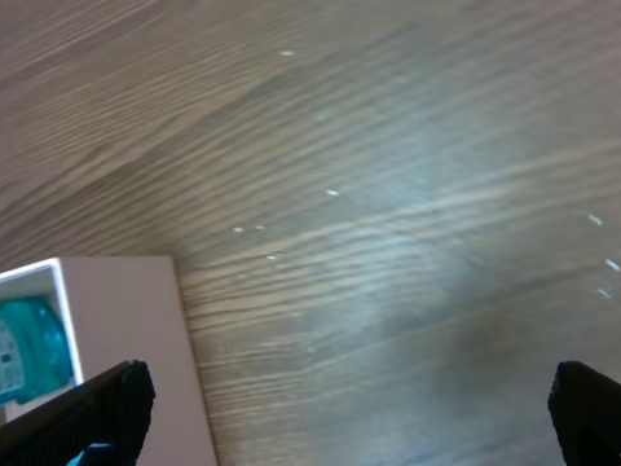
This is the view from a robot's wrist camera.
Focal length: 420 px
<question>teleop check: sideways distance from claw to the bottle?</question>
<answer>left 0.238 metres</answer>
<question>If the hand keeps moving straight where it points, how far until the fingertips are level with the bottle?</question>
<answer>0.152 metres</answer>
